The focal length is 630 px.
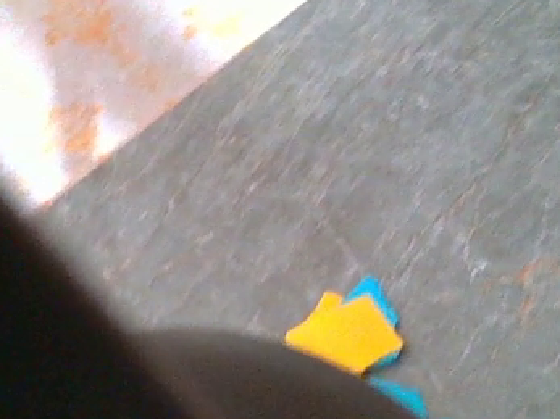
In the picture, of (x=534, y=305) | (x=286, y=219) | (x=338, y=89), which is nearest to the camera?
(x=534, y=305)

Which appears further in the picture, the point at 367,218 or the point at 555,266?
the point at 367,218

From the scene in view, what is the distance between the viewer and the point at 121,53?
1.459 feet

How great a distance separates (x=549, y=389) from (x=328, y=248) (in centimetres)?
12.9

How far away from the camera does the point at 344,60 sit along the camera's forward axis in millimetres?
412

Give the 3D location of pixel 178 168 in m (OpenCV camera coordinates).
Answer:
(-0.072, -0.028, 0.443)

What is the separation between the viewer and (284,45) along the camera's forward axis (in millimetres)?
448

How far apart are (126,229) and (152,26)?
141mm

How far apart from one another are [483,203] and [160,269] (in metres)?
0.198

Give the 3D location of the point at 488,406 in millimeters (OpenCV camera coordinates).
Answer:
(86, 83, 267)

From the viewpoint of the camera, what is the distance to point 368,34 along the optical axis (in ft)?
1.354

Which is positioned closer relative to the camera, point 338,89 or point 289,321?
point 289,321

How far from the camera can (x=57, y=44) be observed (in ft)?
1.386

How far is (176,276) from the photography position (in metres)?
0.392

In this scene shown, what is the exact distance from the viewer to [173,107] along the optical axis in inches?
18.99

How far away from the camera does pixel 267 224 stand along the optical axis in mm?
376

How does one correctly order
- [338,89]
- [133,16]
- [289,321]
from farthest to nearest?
1. [133,16]
2. [338,89]
3. [289,321]

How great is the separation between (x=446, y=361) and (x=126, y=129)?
1.016ft

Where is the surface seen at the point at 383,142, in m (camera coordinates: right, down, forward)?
(0.056, -0.036, 0.364)

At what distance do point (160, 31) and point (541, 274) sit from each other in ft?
0.961

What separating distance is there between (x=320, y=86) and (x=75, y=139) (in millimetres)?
196

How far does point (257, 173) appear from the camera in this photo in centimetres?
40.2

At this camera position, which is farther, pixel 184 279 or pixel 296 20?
pixel 296 20
